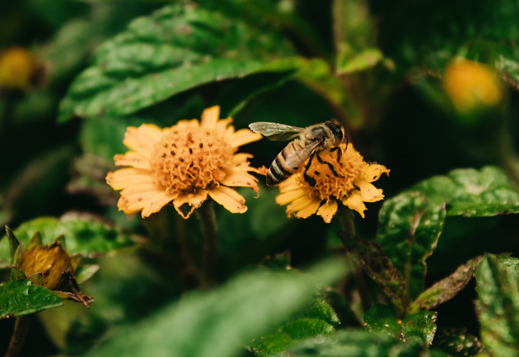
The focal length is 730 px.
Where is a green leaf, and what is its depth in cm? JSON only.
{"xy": [410, 235], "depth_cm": 10.1}
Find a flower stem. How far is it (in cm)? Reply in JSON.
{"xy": [351, 261], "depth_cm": 10.2}
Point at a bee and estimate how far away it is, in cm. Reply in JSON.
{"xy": [300, 147], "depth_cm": 10.0}
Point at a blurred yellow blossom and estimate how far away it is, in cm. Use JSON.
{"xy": [471, 84], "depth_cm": 15.0}
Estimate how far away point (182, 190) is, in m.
0.101
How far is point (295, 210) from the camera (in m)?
0.101
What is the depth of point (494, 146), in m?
0.146
